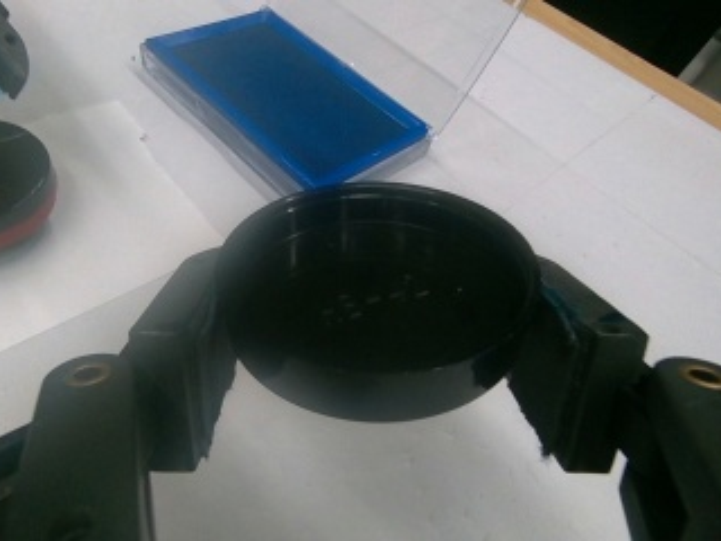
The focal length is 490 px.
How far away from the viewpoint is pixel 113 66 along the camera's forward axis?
25.2 cm

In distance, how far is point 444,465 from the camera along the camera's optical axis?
0.167 meters

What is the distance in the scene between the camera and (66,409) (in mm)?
58

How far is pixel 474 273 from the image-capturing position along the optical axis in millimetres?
107

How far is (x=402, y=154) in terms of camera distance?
24.4 centimetres

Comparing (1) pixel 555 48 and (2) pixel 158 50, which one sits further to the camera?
(1) pixel 555 48

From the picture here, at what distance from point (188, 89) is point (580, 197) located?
0.214 metres

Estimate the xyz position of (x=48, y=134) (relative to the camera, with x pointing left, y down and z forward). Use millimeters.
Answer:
(142, -62, 213)

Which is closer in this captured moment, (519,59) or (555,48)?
(519,59)

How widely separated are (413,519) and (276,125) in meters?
0.175

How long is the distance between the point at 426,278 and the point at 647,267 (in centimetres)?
19.2

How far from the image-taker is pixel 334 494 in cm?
15.2

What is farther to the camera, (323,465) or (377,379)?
(323,465)

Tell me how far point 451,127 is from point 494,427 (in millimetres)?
177

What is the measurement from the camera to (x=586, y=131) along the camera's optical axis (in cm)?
32.0

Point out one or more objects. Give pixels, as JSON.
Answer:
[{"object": "round black cap", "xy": [379, 294]}]

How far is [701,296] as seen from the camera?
0.821 ft

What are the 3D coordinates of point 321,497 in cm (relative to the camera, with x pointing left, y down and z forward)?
(1.2, 7.0, 15.1)
